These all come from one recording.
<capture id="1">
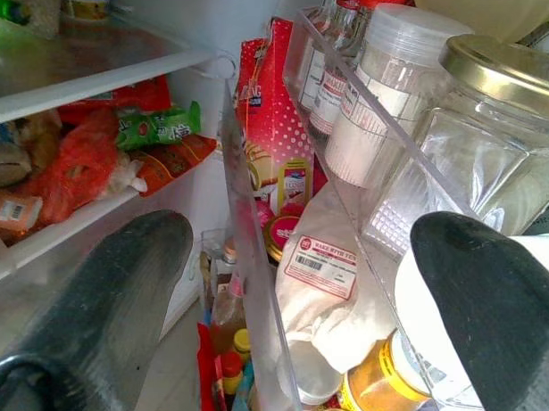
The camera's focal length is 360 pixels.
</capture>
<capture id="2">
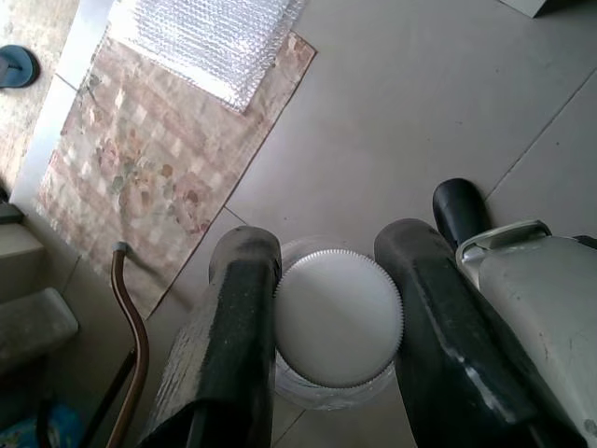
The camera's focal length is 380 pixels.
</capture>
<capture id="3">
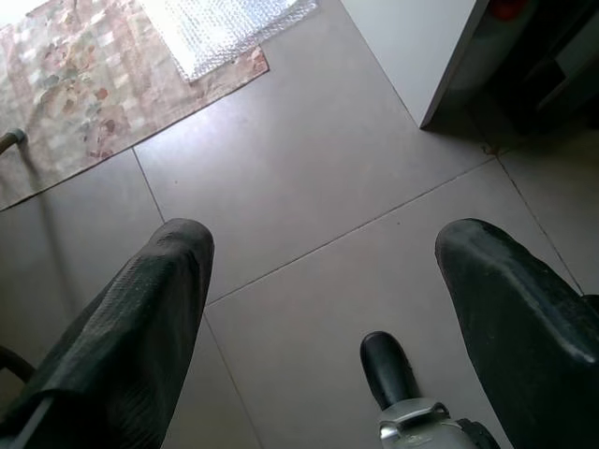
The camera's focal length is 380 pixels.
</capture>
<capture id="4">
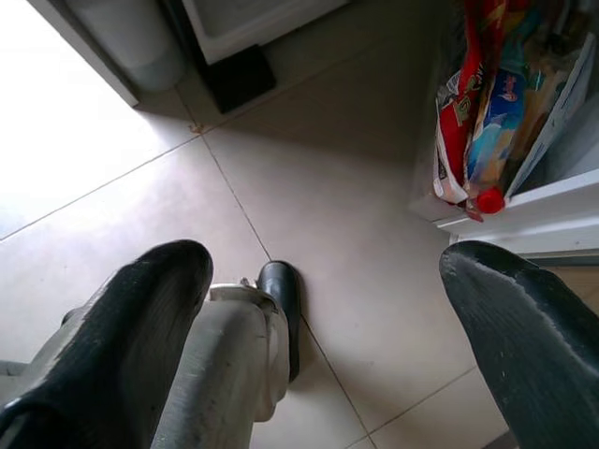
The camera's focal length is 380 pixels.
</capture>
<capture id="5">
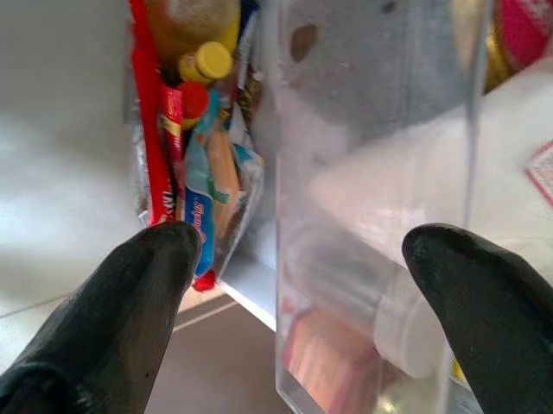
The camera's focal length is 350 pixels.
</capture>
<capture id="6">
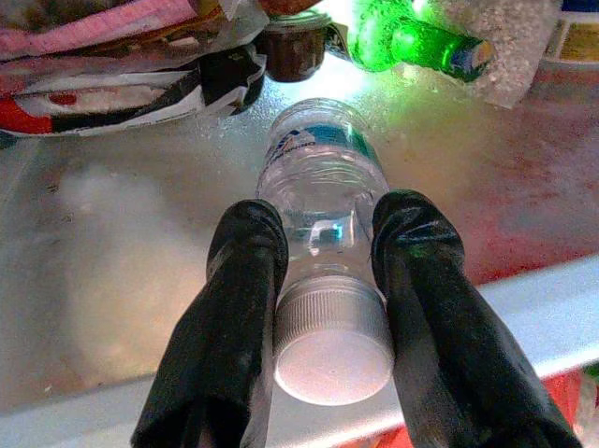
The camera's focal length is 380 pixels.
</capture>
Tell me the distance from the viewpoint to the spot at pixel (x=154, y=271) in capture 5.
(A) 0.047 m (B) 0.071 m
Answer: B
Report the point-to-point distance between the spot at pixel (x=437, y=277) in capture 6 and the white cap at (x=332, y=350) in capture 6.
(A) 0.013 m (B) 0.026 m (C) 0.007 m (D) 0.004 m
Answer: B
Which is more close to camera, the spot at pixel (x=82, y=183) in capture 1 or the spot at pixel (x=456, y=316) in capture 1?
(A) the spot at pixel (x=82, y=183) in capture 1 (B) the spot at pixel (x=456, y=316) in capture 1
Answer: B
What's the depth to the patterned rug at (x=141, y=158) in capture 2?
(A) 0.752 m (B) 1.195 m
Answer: A
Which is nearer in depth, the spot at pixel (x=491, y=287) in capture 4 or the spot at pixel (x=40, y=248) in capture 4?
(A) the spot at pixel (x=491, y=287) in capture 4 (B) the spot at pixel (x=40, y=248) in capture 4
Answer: A
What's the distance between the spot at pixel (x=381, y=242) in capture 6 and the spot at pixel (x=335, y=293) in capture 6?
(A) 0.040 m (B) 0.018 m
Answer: B
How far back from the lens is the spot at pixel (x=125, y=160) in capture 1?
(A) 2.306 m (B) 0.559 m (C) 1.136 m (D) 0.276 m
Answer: B
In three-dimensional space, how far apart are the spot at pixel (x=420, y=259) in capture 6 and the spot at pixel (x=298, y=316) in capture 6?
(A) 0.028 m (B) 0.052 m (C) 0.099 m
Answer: A
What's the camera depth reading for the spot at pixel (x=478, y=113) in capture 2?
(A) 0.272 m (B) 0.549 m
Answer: B
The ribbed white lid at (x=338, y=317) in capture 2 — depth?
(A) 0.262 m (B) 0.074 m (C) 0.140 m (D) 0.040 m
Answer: B
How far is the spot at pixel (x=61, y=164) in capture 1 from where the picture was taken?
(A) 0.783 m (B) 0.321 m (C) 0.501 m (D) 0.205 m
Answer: C
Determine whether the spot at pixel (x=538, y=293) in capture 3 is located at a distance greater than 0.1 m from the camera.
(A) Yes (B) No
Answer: B
